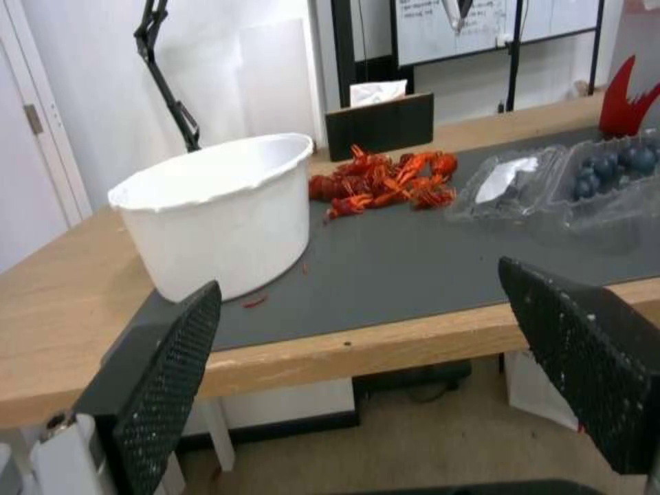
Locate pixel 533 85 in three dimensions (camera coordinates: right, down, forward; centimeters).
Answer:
(168.5, -101.9, 275.1)

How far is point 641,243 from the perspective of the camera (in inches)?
11.99

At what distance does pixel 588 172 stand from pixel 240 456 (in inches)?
45.71

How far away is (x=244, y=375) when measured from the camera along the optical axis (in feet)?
0.871

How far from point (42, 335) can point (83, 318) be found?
1.47 inches

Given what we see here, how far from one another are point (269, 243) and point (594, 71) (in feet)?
10.707

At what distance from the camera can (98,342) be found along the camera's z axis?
32.4cm

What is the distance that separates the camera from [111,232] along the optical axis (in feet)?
1.955

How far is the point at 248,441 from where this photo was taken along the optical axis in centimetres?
119.6

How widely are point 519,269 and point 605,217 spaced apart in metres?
0.319

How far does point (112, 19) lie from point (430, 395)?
4.204ft

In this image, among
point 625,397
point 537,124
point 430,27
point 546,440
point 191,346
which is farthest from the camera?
point 430,27

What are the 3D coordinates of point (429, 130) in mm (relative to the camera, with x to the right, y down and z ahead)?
(213, -192, 718)

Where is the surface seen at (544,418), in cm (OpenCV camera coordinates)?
(70.5, 41.8, 109.4)

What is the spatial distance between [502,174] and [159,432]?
0.449 meters

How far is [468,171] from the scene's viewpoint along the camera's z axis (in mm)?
534

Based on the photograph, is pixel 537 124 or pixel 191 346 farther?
pixel 537 124

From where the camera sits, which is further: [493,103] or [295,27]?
[493,103]

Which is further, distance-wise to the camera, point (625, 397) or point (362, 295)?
point (362, 295)

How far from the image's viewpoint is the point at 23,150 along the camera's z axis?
2.212 feet

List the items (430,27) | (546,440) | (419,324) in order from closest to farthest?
(419,324)
(546,440)
(430,27)

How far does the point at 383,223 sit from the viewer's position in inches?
16.79

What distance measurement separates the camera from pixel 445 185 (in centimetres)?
50.3
